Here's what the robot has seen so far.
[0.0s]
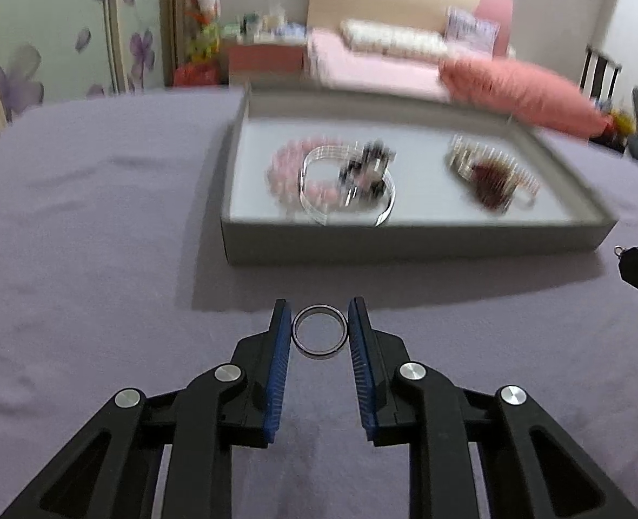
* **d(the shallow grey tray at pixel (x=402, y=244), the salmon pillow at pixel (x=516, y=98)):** 120.0 cm
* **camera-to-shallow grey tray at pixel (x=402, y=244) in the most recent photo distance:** 18.7 cm
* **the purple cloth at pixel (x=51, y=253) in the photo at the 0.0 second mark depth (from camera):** 17.1 cm
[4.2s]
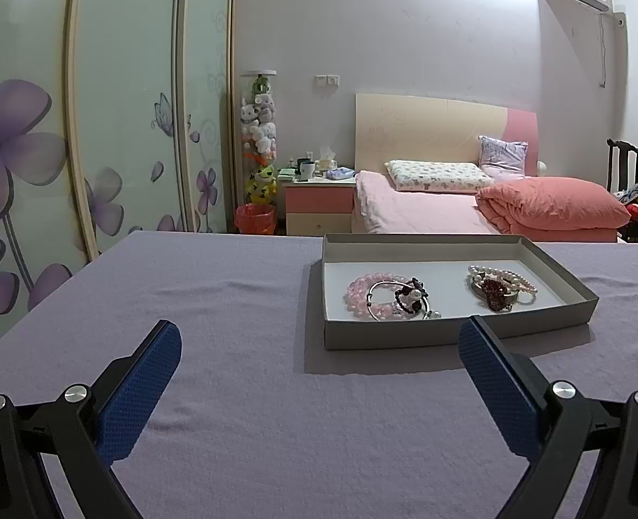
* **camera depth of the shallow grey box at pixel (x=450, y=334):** 29.3 cm
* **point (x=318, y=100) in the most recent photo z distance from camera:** 211.7 cm
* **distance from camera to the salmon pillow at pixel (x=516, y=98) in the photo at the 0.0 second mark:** 98.1 cm
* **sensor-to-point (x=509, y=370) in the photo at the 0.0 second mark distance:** 15.7 cm
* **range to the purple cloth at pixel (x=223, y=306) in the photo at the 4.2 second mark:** 36.1 cm
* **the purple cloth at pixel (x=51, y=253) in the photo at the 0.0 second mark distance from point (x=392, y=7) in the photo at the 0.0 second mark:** 222.7 cm
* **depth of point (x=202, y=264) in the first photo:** 18.5 cm
